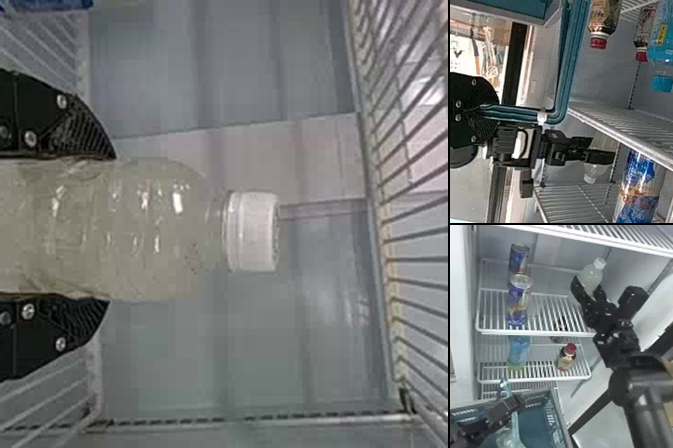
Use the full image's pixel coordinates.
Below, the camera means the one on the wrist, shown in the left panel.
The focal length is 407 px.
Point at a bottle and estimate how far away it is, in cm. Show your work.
Pixel: (161, 228)
Endpoints: (90, 161), (90, 295)
Size in the image = 295 - 161 = 134 px
Actual size ≈ 5.0 cm
Distance from the camera = focal length × actual size / size in the image = 407 × 5.0 / 134 = 15.2 cm
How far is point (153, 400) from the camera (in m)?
0.39
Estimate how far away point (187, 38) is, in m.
0.42
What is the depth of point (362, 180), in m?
0.38
